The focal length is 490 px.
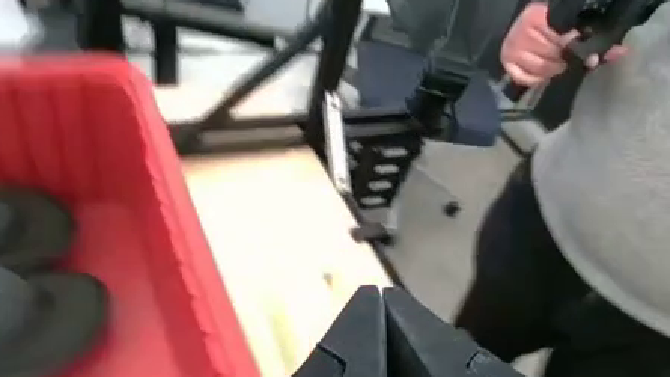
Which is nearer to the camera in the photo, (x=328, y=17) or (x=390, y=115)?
(x=328, y=17)

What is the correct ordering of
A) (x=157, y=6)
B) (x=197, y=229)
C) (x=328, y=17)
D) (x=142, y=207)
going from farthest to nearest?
(x=157, y=6) > (x=328, y=17) > (x=142, y=207) > (x=197, y=229)

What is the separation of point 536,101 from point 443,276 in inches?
67.36

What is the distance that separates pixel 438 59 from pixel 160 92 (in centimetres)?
48.7

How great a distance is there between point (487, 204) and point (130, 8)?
1866mm

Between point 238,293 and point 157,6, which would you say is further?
point 157,6

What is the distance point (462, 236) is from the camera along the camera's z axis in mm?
2153

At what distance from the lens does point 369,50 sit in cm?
190.6

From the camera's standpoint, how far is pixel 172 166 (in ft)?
1.49

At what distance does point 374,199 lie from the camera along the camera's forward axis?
3.370ft

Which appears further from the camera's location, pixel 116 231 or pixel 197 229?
pixel 116 231

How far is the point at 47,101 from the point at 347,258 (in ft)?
1.34

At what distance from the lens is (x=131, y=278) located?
55.9 centimetres

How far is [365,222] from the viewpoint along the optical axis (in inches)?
29.59

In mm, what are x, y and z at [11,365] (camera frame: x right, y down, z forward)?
(-288, 157, 422)

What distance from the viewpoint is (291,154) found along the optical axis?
2.706 feet

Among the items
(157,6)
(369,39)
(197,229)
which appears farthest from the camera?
(369,39)

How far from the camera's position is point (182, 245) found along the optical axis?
1.303ft

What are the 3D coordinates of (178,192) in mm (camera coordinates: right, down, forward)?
(-138, 4, 431)

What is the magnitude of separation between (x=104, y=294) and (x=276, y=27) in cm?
66.0

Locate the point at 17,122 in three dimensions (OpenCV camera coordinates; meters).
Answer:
(-0.327, -0.067, 0.504)

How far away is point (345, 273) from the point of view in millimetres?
667

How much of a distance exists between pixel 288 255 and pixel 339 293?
0.288ft
